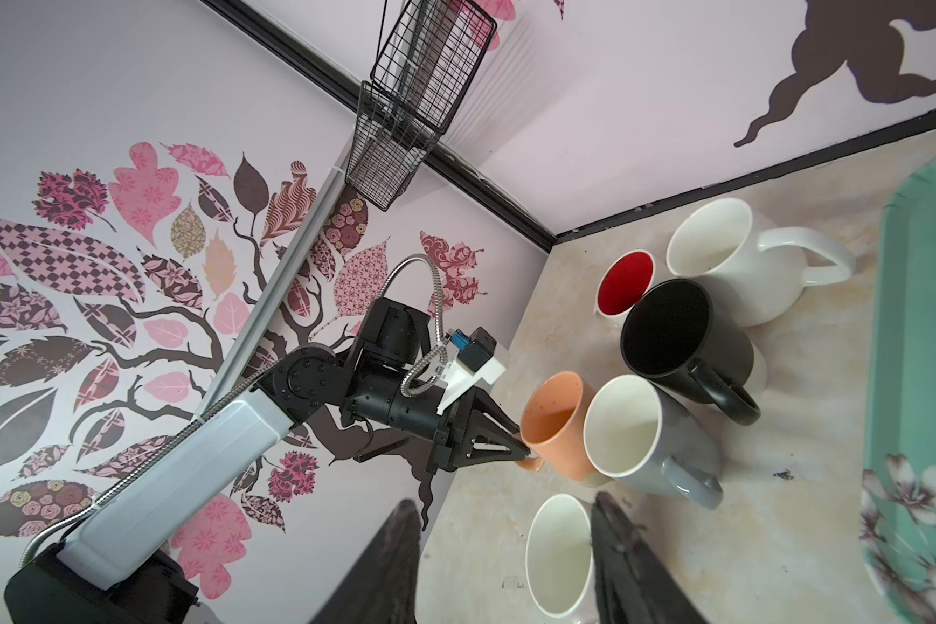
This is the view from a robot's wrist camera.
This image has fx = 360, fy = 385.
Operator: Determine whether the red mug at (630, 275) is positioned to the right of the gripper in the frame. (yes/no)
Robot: yes
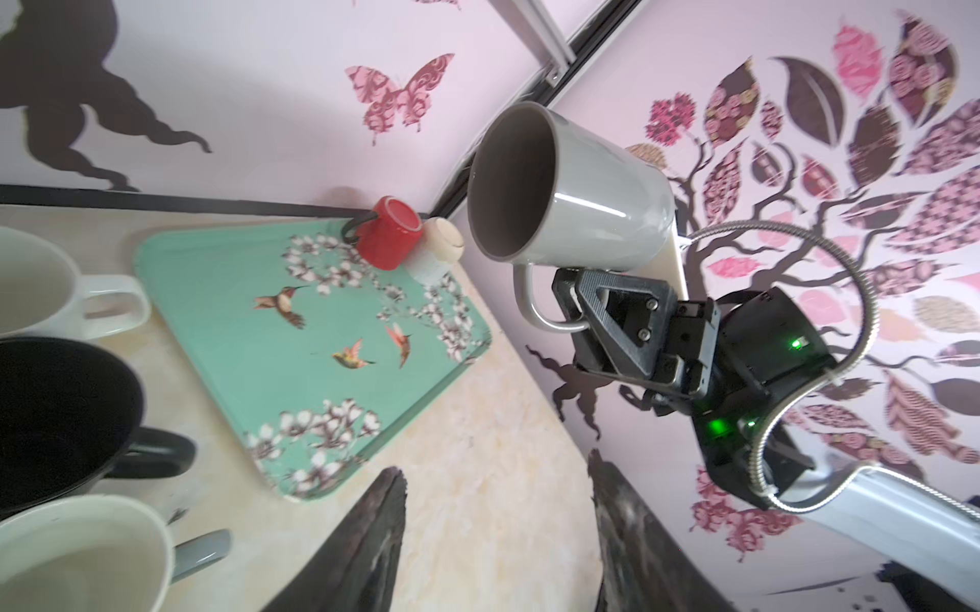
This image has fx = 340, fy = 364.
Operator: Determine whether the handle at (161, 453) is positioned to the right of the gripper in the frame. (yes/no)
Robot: no
